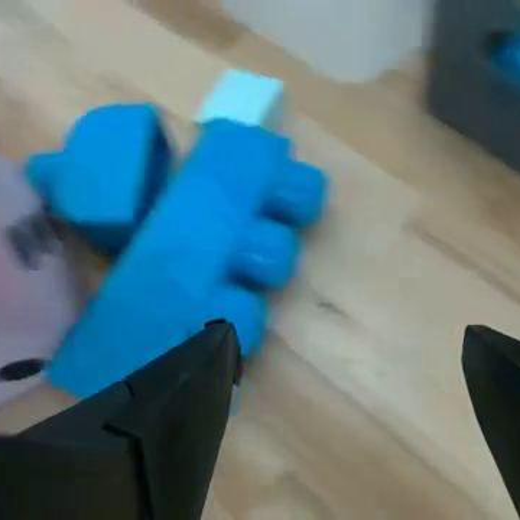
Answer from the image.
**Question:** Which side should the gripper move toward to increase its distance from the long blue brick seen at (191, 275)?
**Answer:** right

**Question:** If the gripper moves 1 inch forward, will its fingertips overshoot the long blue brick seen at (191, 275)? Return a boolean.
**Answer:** false

